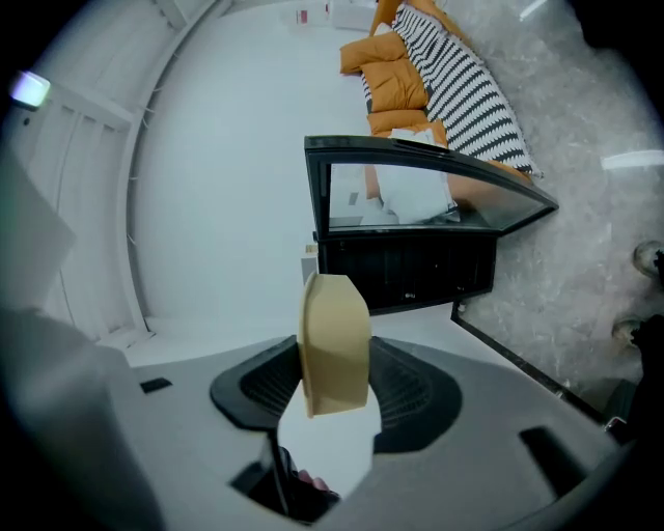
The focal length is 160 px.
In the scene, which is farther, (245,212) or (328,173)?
(245,212)

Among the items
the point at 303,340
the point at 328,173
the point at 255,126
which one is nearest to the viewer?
the point at 303,340

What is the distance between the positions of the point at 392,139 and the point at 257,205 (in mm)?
915

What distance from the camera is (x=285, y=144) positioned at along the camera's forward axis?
85.4cm

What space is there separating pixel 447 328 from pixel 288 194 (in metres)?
1.406

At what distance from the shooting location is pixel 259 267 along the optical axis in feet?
3.151

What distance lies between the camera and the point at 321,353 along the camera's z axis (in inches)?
3.94

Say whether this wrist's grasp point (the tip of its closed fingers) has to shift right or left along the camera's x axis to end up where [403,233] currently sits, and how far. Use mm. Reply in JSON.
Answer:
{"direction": "right", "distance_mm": 269}

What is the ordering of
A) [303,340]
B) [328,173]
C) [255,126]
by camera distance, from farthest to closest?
[255,126]
[328,173]
[303,340]

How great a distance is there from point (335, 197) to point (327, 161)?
0.467 feet

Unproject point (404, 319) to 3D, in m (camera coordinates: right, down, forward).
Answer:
(0.488, 0.400, 0.988)

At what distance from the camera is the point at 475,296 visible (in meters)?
0.696

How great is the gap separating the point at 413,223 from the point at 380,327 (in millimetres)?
714

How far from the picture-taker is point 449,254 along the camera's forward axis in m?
0.829

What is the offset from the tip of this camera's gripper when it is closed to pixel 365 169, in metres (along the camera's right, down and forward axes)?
(0.074, -0.244, 0.185)

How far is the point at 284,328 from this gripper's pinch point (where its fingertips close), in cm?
105.6

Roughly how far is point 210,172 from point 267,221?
58.4cm

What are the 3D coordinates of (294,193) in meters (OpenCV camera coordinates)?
(-0.243, -0.427, 0.911)

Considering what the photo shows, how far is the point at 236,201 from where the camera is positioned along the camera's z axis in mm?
886

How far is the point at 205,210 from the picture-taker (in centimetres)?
87.3

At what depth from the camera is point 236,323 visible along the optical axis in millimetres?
1000

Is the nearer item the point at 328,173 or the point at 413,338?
the point at 328,173

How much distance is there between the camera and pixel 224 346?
96.8 cm

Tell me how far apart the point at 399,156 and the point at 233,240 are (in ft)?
3.411

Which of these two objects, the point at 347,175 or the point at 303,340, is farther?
the point at 347,175

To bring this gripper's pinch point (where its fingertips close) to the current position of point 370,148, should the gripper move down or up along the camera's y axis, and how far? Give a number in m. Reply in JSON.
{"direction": "up", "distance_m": 0.226}

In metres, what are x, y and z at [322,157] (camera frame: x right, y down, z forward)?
(-0.017, -0.160, 0.212)
